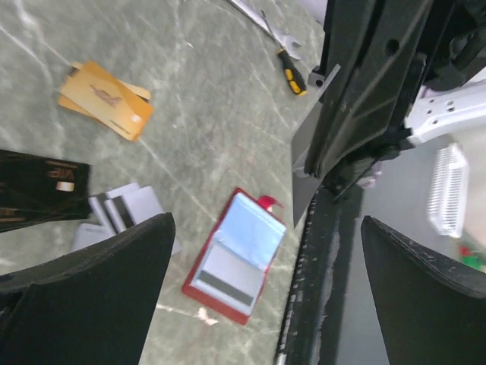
**Question:** How far are the fingers' ends from the card at column 16, row 180 in millimeters? No need to be exact. Leave out the unit.
**Answer:** 287

